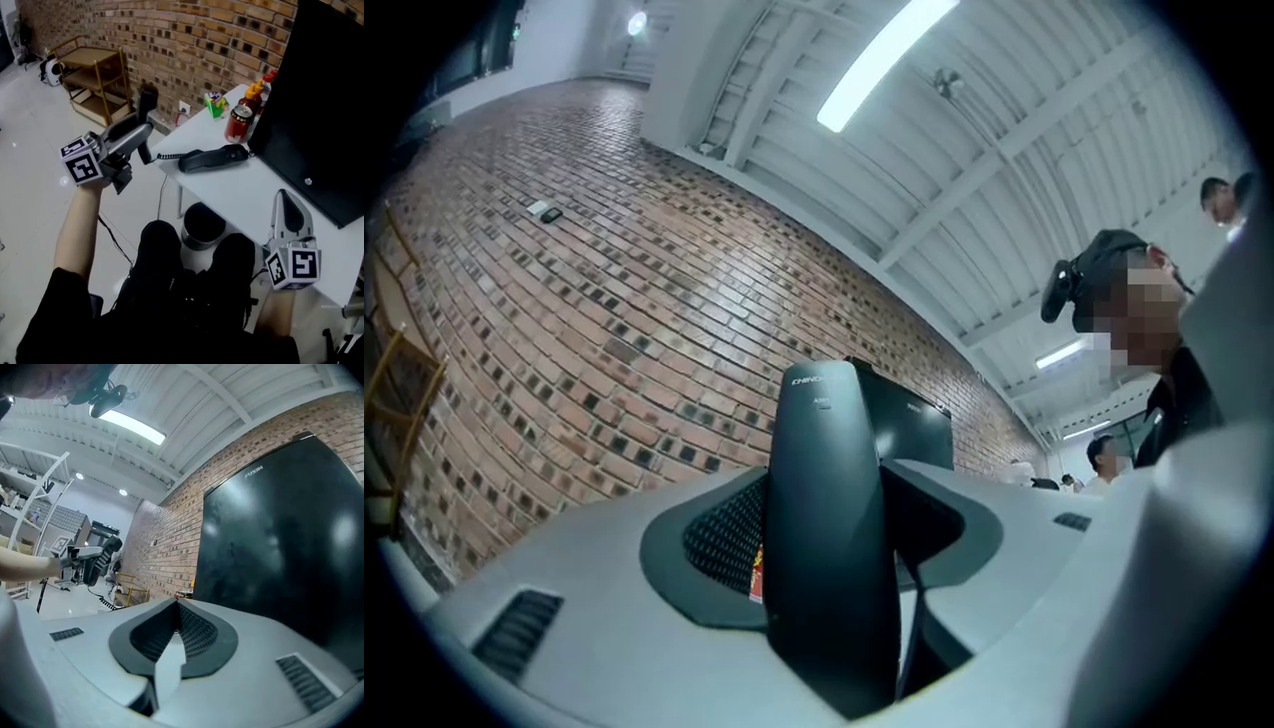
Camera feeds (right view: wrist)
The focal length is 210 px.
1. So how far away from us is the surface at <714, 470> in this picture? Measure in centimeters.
roughly 56.1 centimeters
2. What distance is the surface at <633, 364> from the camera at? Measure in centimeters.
roughly 54.1 centimeters
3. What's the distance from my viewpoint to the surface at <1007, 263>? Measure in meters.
roughly 1.611 meters
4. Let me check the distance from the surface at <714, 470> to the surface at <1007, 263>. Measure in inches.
roughly 106.7 inches
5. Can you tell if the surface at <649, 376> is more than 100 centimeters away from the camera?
no
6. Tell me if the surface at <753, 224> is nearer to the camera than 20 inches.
no
